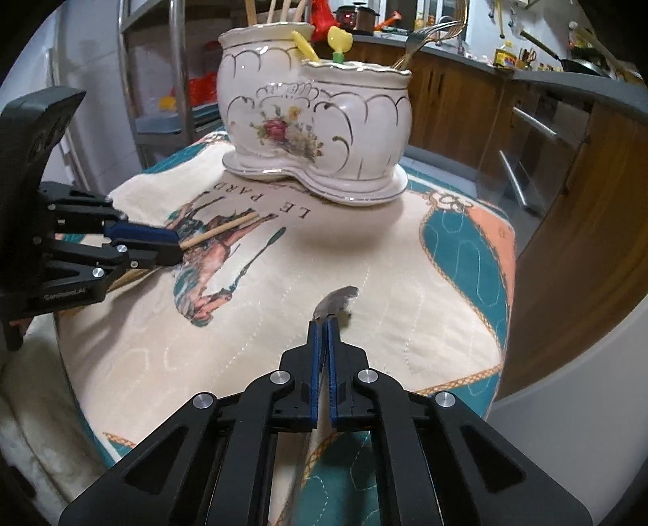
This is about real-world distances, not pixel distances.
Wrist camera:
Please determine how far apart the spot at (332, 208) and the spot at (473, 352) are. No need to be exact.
15 cm.
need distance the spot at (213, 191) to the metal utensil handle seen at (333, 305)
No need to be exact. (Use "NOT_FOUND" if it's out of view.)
17 cm.
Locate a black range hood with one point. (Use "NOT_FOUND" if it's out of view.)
NOT_FOUND
